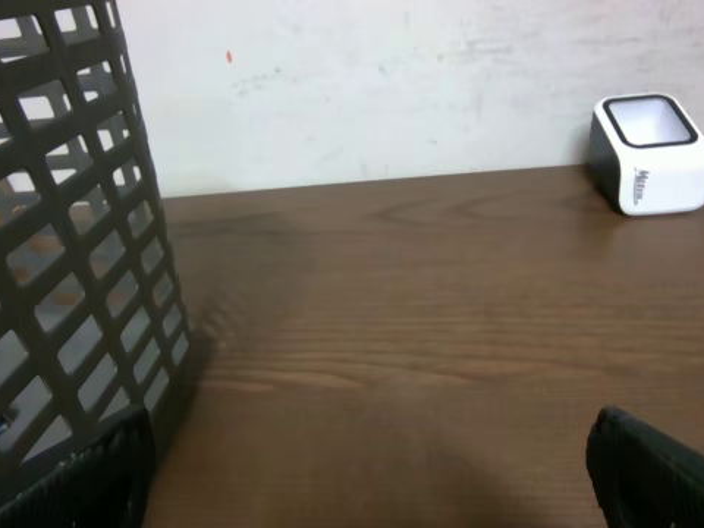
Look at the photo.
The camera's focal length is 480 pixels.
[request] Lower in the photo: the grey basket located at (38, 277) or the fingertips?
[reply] The fingertips.
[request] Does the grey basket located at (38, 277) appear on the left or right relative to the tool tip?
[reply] left
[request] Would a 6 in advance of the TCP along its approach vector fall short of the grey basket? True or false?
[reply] False.
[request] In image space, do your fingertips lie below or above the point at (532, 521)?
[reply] Above.
